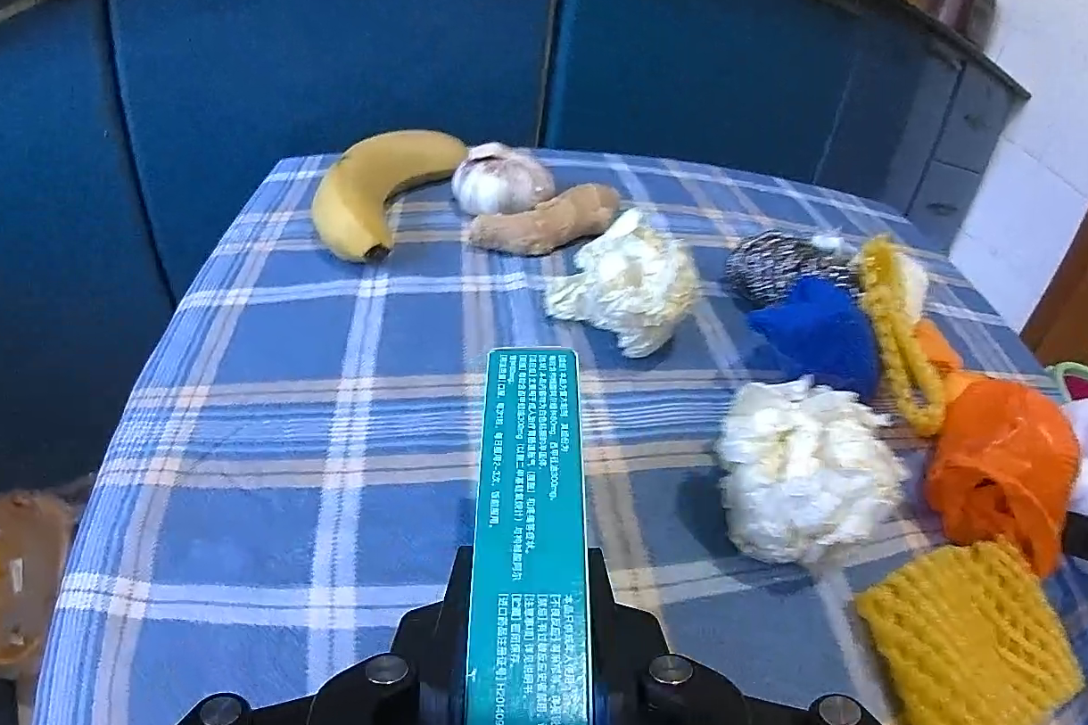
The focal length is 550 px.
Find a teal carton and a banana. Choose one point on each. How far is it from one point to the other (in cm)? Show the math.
Teal carton: pixel (529, 635), depth: about 8.3 cm
Banana: pixel (380, 168), depth: about 27.5 cm
Gap across the image: about 19.5 cm
Depth gap = 27.5 - 8.3 = 19.2 cm
Straight-line distance = sqrt(gap across the image^2 + depth gap^2) = sqrt(19.5^2 + 19.2^2) = 27.4 cm
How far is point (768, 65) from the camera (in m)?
0.512
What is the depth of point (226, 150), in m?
0.362
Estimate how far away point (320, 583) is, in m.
0.143
